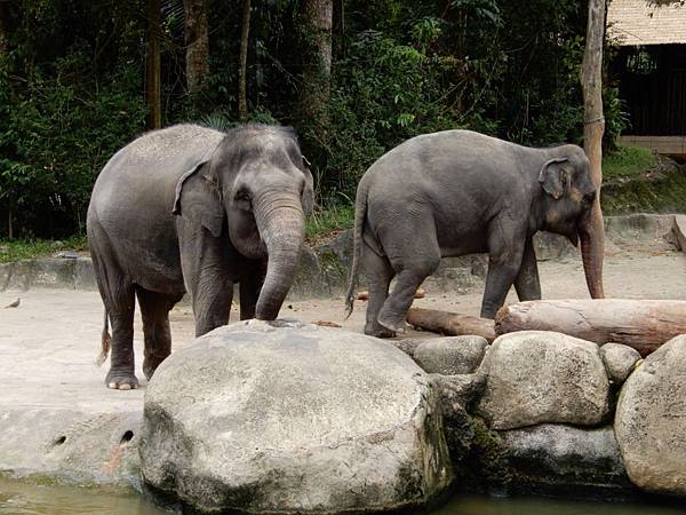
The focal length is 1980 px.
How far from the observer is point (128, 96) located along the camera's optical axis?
2336cm

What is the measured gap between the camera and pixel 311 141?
2433cm

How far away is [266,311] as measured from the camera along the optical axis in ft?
31.8

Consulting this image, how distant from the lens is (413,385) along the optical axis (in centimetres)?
941

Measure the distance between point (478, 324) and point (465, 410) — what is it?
4334 millimetres

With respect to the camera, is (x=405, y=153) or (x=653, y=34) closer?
(x=405, y=153)

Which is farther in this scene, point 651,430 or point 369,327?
point 369,327

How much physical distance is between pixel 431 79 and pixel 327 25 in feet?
7.17

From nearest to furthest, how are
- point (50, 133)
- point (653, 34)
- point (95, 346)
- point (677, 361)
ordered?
point (677, 361)
point (95, 346)
point (50, 133)
point (653, 34)

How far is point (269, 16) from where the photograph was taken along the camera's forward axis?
24.4 m

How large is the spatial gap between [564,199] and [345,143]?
8458mm

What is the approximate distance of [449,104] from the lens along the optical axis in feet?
92.7

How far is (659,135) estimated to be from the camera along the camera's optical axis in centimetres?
4003

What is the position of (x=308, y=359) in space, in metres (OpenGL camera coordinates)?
(-0.17, -0.49, -9.41)

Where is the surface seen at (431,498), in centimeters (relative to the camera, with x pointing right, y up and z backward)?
(42, -113, -930)

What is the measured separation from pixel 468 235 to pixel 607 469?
5887mm

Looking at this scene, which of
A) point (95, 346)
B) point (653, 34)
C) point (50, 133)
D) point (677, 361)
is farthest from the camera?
point (653, 34)

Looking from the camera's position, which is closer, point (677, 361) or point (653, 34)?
point (677, 361)

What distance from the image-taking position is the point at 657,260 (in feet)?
78.5

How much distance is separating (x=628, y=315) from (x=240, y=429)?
2830mm

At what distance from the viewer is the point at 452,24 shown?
28204 millimetres

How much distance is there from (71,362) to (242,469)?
19.3 ft

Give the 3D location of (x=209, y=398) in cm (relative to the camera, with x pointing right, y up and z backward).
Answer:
(-61, -65, -911)
